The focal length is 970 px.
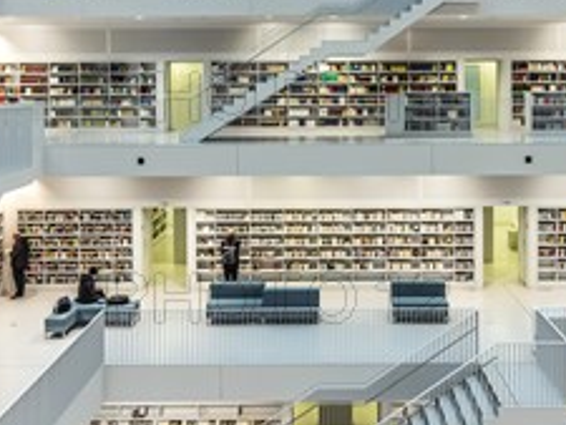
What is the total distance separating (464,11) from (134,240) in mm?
7235

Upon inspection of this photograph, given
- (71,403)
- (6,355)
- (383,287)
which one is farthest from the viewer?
(383,287)

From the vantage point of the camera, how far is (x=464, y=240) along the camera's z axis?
694 inches

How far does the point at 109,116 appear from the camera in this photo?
744 inches

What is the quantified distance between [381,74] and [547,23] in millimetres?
3366

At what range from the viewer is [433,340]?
43.8ft

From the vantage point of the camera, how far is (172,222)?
19727 millimetres

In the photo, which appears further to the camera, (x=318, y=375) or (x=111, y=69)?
(x=111, y=69)

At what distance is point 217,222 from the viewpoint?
17.7 m

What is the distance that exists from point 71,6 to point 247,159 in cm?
448

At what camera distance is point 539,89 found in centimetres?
1860

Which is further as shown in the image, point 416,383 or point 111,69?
point 111,69

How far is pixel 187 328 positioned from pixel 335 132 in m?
5.46

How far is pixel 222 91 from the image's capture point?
742 inches

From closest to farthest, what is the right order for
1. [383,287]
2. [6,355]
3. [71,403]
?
[71,403]
[6,355]
[383,287]

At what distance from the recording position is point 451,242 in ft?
57.9

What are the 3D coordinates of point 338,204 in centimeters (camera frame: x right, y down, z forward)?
(101, -14, 1742)

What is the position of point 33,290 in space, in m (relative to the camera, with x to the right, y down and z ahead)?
(-4.52, 1.41, 18.15)

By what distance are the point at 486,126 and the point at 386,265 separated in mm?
3719

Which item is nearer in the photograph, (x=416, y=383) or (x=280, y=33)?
(x=416, y=383)

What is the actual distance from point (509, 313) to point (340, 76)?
5.85m

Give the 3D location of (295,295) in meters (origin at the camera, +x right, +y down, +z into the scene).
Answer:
(0.20, 1.24, 14.62)

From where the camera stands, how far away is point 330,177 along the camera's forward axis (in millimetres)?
16801
